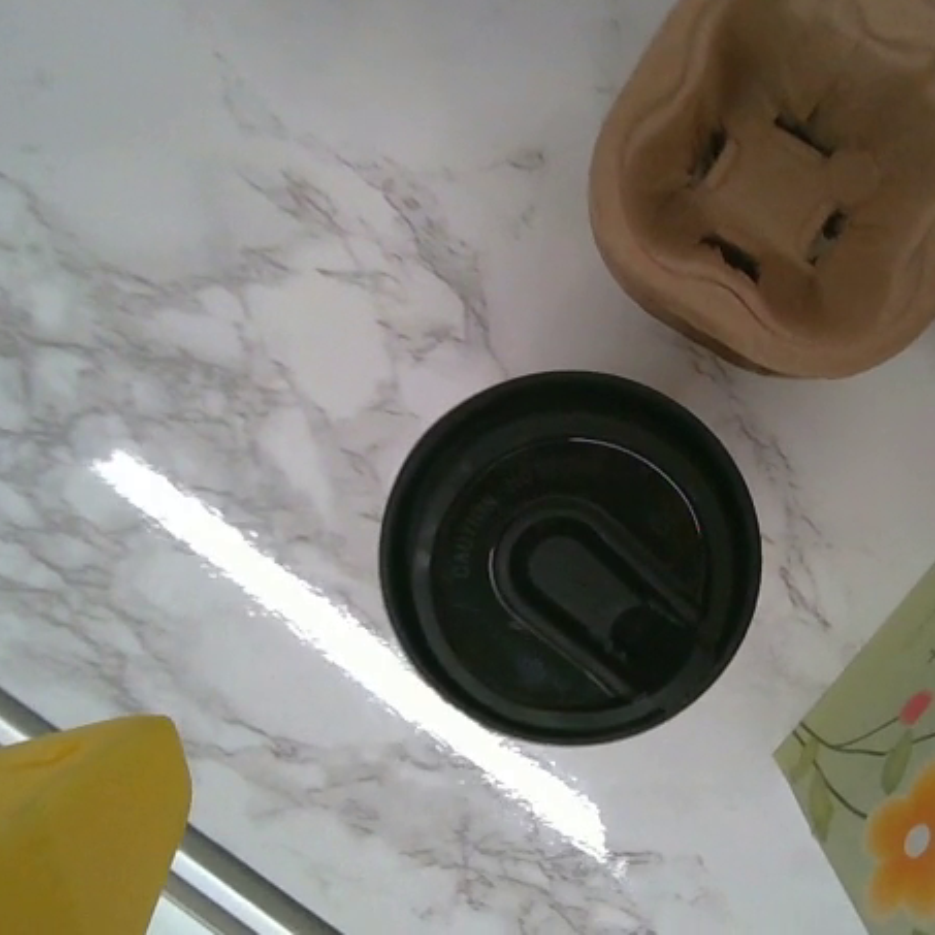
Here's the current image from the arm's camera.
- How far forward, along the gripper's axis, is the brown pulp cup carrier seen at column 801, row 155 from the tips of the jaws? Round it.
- 21 centimeters
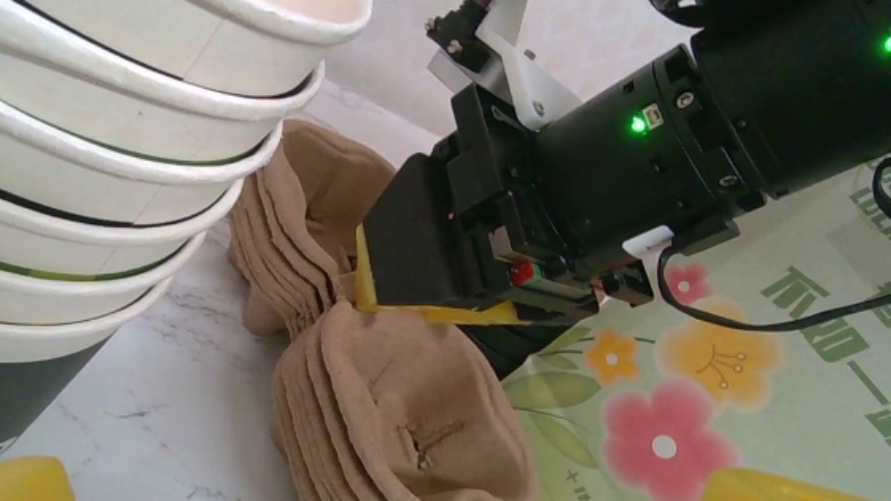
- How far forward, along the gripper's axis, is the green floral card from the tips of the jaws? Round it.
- 19 centimeters
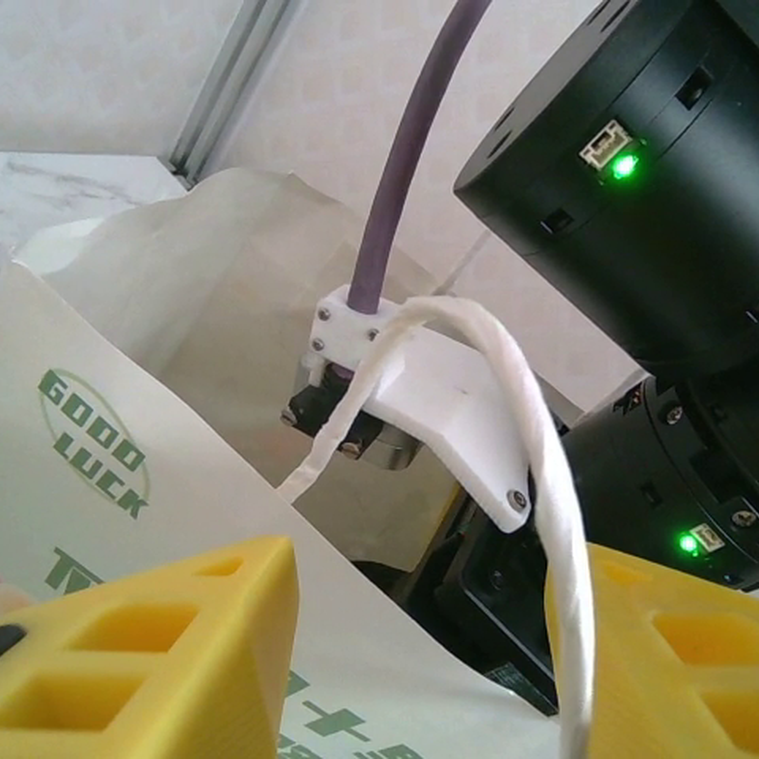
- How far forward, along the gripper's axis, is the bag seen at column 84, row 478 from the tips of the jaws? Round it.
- 4 centimeters
